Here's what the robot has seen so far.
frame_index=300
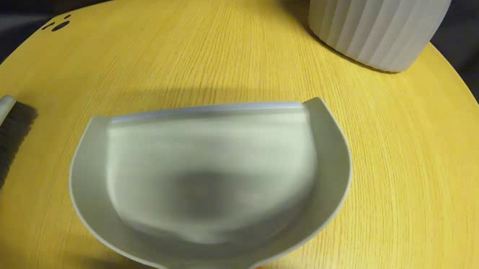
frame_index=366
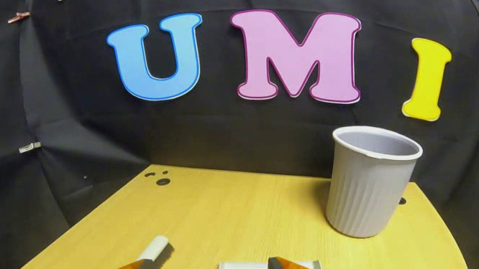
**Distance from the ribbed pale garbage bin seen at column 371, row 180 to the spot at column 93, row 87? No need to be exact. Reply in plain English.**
Straight-line distance, the spot at column 93, row 87 to the ribbed pale garbage bin seen at column 371, row 180: 0.95 metres.

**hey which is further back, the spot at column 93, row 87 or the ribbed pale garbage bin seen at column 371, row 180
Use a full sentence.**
Of the spot at column 93, row 87 and the ribbed pale garbage bin seen at column 371, row 180, the more remote from the camera is the spot at column 93, row 87.

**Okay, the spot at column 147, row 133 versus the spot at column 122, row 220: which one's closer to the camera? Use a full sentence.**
Between the spot at column 147, row 133 and the spot at column 122, row 220, the one closer to the camera is the spot at column 122, row 220.

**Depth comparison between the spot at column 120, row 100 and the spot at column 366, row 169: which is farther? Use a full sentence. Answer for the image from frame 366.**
Of the spot at column 120, row 100 and the spot at column 366, row 169, the one sitting further away is the spot at column 120, row 100.

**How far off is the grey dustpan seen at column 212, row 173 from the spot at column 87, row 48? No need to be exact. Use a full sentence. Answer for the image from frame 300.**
The Euclidean distance from the spot at column 87, row 48 to the grey dustpan seen at column 212, row 173 measures 0.34 metres.

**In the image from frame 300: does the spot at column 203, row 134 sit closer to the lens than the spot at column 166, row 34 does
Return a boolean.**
true

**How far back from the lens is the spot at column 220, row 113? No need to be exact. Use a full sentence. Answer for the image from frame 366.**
The photo places the spot at column 220, row 113 at a depth of 0.73 metres.

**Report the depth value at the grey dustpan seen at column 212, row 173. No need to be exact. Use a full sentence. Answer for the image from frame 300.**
The range from the camera to the grey dustpan seen at column 212, row 173 is 0.17 metres.

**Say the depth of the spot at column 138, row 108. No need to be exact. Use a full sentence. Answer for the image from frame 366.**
The spot at column 138, row 108 appears at a camera distance of 0.76 metres.

